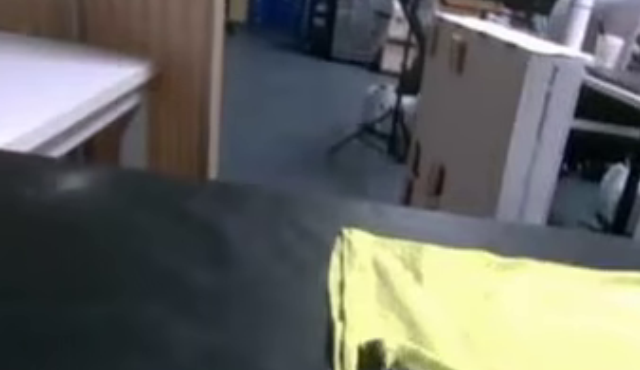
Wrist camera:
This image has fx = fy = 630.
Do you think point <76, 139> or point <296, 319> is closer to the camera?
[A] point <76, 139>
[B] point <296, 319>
B

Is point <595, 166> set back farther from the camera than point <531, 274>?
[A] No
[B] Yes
B

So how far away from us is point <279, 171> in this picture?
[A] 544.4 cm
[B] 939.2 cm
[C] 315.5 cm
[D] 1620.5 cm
C

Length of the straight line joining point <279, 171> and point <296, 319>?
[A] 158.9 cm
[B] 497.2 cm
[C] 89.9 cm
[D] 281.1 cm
D

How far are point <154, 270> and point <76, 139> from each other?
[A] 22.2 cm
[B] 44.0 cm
B

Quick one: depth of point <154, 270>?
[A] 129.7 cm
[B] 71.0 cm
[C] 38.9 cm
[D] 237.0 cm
C

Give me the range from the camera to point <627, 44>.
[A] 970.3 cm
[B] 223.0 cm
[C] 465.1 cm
B

